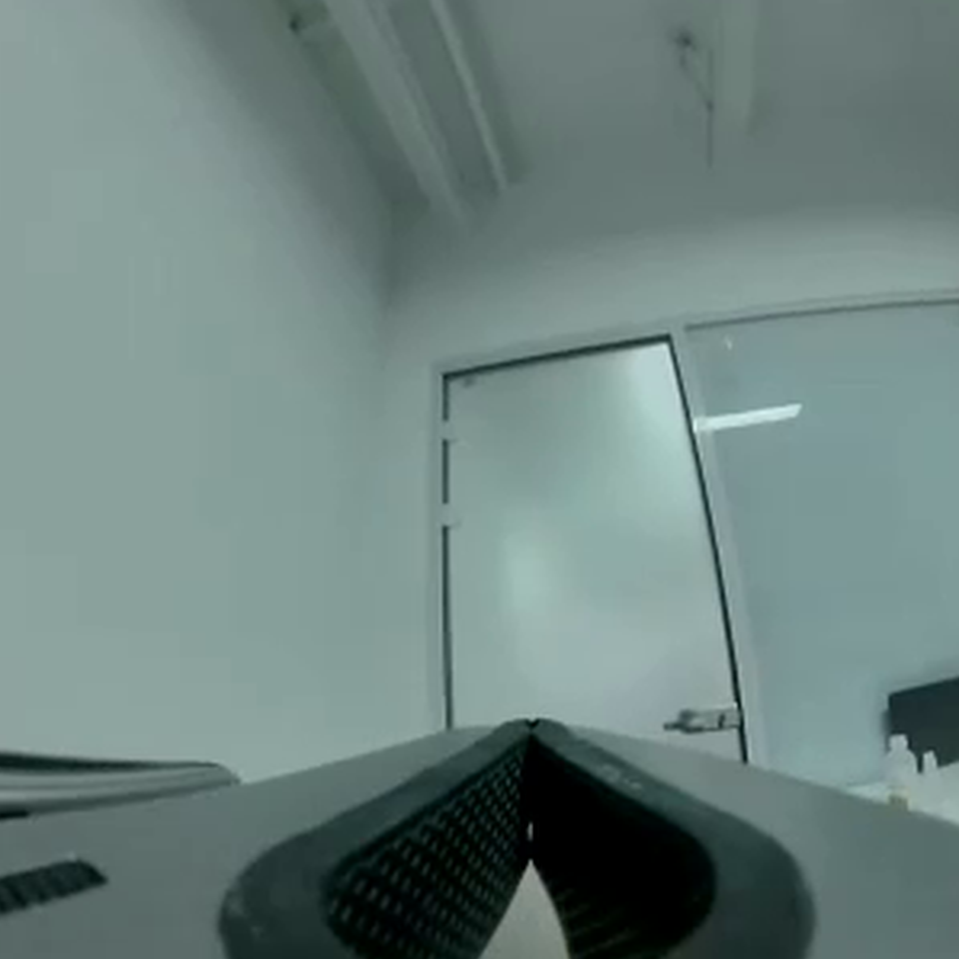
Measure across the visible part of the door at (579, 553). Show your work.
Actual size ~ 85.7 cm
Endpoints: (444, 561), (713, 546)
Size in the image = sqrt((713 - 444)**2 + (561 - 546)**2) = 269 px
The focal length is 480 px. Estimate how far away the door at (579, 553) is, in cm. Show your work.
Depth = focal length * actual size / size in the image = 480 * 85.7 / 269 = 152.9 cm
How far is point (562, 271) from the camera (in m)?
1.861
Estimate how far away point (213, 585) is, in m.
0.940
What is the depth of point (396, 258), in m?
2.086
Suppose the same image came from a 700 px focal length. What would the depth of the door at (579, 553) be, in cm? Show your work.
Depth = focal length * actual size / size in the image = 700 * 85.7 / 269 = 223.0 cm
